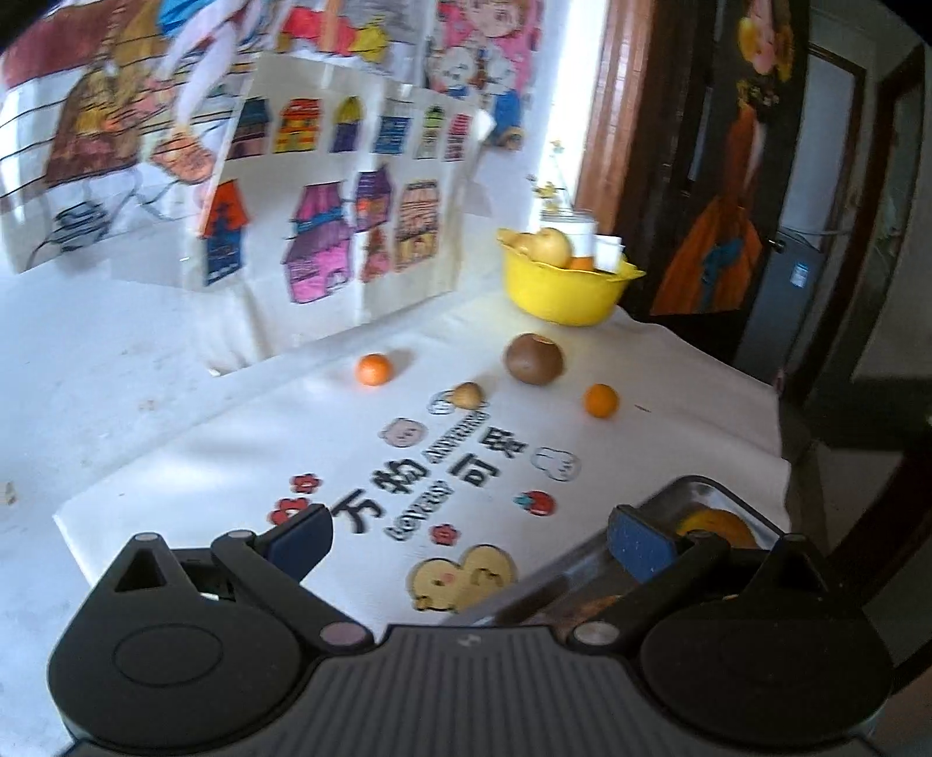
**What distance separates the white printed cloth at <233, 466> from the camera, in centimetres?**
Approx. 29.5 centimetres

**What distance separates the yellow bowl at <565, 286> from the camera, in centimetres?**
Approx. 53.6 centimetres

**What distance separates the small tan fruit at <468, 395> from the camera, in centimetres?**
Approx. 39.9 centimetres

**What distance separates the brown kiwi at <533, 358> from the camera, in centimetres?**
Approx. 43.9 centimetres

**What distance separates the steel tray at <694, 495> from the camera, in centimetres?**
Approx. 33.6 centimetres

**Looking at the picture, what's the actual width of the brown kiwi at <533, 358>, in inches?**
Approx. 2.6 inches

